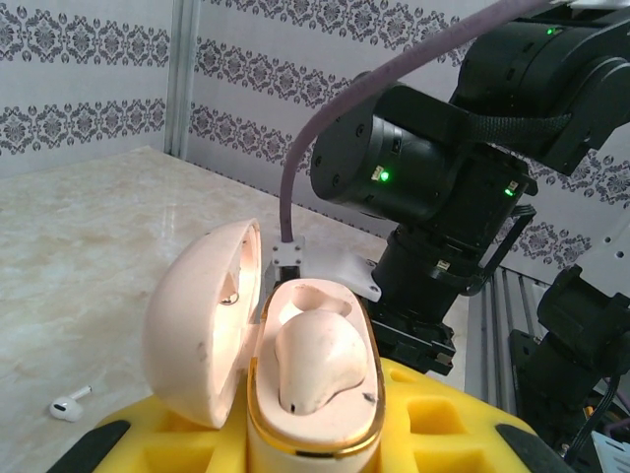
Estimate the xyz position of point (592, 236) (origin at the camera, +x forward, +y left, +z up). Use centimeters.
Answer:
(64.2, -47.6, 0.5)

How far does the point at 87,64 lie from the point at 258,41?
0.306 metres

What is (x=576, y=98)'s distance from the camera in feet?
0.587

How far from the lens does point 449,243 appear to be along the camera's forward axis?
228mm

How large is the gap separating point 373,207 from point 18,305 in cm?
37.3

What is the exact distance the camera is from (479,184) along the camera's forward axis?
0.213 meters

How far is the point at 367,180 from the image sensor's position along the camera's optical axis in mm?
184

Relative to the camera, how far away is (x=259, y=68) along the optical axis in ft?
2.505

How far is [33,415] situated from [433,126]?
1.121 feet

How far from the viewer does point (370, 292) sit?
0.250 m

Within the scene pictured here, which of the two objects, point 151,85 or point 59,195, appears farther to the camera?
point 151,85

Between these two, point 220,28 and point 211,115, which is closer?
point 220,28

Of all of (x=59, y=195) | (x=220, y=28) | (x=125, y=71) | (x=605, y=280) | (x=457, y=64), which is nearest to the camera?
(x=605, y=280)

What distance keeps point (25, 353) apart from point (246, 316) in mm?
349

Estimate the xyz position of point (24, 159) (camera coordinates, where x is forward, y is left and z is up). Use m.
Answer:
(0.599, 0.445, 0.126)

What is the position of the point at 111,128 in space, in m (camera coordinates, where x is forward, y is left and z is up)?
(0.733, 0.375, 0.212)

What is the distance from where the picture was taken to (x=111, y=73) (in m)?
0.688

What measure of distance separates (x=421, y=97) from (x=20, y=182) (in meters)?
0.634

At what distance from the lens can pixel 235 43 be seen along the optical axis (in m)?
0.765

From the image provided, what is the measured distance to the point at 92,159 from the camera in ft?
2.346

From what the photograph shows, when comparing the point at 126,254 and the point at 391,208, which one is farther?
the point at 126,254

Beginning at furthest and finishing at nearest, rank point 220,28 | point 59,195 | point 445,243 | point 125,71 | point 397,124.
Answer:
1. point 220,28
2. point 125,71
3. point 59,195
4. point 445,243
5. point 397,124

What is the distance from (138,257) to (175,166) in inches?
13.55
